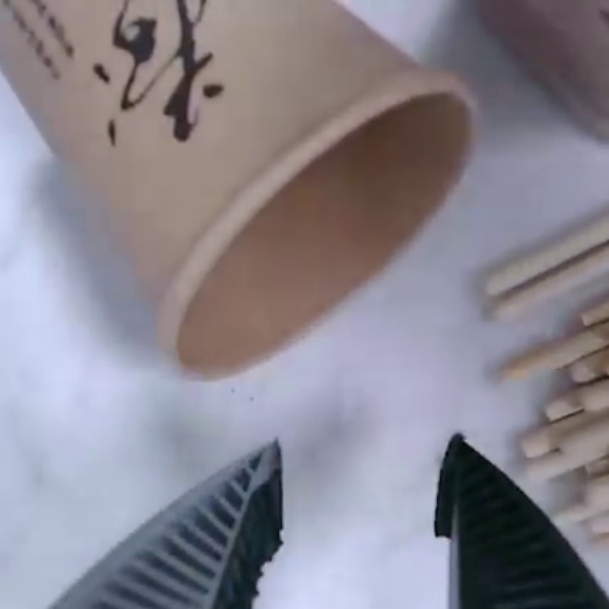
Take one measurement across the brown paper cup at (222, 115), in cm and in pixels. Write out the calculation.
True span: about 5.5 cm
Endpoints: (83, 198), (370, 29)
Span in pixels = sqrt((370 - 83)^2 + (198 - 29)^2) = 333 px
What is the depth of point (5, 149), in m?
0.179
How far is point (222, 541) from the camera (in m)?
0.099
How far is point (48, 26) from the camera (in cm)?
10.9
